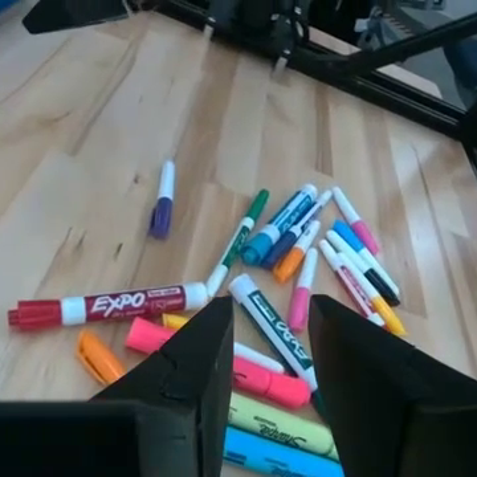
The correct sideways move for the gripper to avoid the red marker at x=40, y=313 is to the right.
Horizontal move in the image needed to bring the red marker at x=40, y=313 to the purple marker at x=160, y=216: right.
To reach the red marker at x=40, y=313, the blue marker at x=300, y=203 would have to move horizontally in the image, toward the left.
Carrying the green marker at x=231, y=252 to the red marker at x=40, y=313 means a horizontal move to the left in the frame.
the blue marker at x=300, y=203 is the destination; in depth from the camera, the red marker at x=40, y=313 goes farther
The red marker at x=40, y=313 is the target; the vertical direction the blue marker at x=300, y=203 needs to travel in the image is down.
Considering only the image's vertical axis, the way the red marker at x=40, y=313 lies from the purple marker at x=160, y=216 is down.
